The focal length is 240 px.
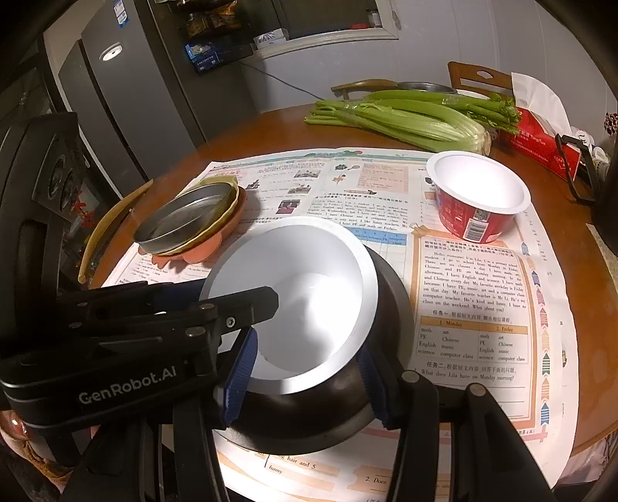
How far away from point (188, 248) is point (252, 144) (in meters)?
0.36

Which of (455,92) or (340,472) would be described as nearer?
(340,472)

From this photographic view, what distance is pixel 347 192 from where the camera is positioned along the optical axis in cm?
26.1

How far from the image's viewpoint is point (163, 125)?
76.7cm

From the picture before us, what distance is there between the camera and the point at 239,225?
270 mm

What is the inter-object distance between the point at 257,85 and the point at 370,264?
61.04 inches

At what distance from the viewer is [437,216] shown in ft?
0.69

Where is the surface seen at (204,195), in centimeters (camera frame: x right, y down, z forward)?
(-14.5, -10.6, 30.3)

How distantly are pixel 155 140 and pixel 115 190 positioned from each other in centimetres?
74.0

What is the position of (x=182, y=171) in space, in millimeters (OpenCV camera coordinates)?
(-310, -245, 495)

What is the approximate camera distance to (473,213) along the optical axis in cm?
15.3

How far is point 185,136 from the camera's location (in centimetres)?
81.1

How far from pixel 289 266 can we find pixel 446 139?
298mm

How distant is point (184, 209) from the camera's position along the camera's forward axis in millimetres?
302

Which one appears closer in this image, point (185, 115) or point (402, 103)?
point (402, 103)

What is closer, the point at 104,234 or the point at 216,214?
the point at 216,214

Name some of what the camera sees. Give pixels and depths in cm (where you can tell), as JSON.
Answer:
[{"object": "newspaper", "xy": [464, 309], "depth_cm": 14.6}, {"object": "black bowl", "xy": [386, 309]}, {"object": "red cup", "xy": [475, 200]}]

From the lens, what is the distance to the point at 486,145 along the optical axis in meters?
0.23
